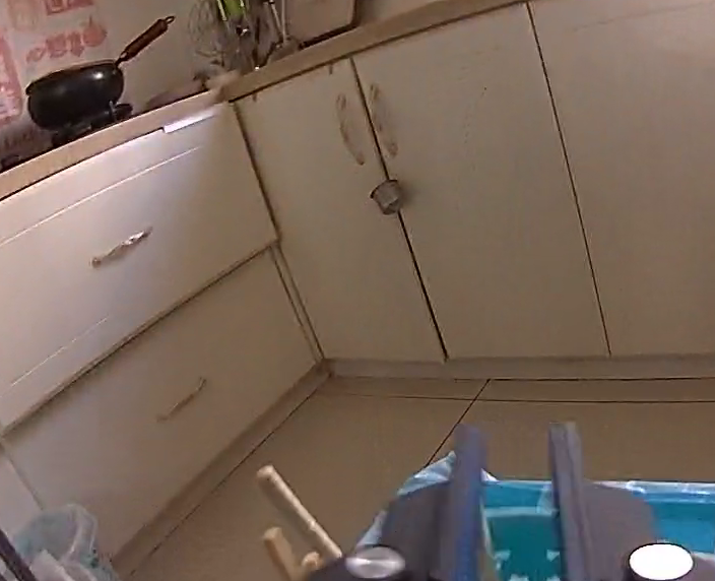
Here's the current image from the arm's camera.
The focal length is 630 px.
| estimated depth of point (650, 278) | 98.4 cm |
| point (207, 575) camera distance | 108.5 cm |
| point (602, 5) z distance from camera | 82.8 cm |
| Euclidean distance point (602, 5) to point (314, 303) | 93.7 cm |
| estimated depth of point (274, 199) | 141.1 cm |
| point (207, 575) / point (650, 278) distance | 98.4 cm |
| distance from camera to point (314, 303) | 149.7 cm |
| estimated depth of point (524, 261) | 111.9 cm |
